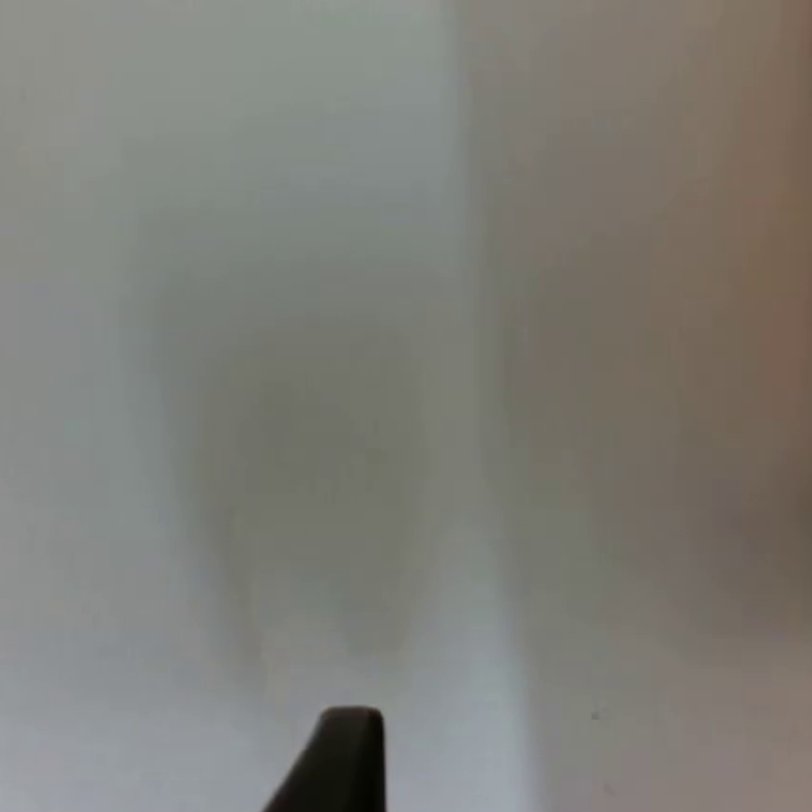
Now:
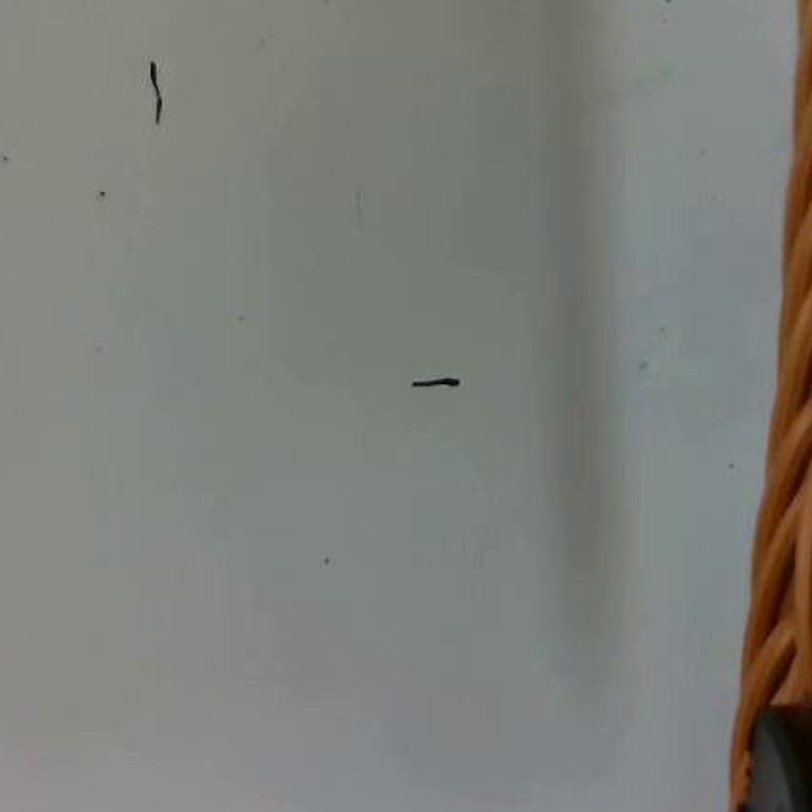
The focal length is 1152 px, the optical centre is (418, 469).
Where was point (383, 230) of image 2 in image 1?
out of view
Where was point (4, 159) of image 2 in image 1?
out of view
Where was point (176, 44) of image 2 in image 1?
out of view
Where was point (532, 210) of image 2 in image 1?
out of view
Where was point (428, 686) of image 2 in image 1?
out of view
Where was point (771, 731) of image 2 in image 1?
on the gripper
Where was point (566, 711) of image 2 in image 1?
out of view
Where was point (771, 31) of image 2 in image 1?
out of view
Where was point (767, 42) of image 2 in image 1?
out of view
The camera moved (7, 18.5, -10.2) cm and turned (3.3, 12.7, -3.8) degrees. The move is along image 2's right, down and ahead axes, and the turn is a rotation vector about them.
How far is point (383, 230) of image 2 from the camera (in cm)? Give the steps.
In image 1: out of view, so can't triangulate
Estimated depth ≈ 30.3 cm
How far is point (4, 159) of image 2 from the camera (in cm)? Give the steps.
In image 1: out of view, so can't triangulate
Estimated depth ≈ 26.3 cm
